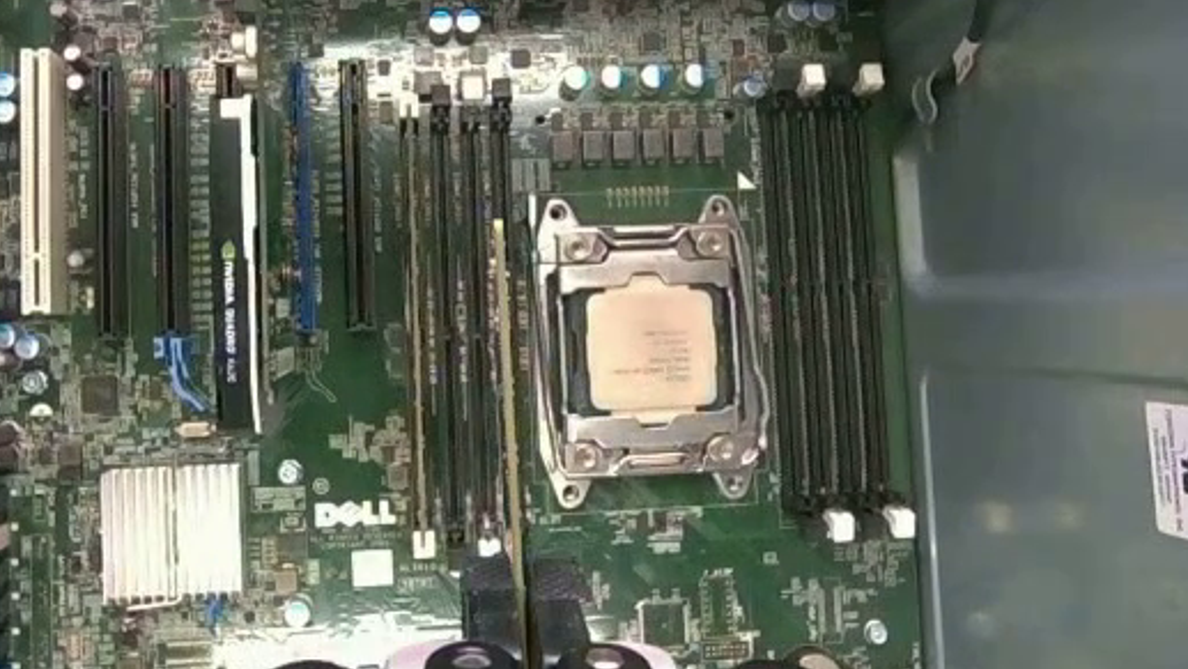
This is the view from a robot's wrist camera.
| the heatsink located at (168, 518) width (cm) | 4.3 |
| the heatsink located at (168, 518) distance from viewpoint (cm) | 28.9 |
